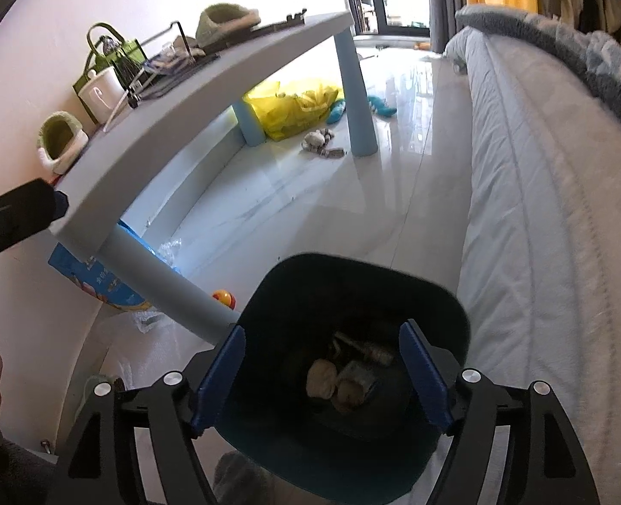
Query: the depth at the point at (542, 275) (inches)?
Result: 4.1 in
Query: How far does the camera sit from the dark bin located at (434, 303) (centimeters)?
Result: 23.2 cm
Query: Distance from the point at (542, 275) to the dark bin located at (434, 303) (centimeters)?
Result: 13.3 cm
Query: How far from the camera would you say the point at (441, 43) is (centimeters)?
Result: 109.0 cm
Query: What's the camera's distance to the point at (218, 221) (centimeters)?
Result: 76.9 cm
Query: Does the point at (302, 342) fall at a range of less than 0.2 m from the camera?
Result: nope
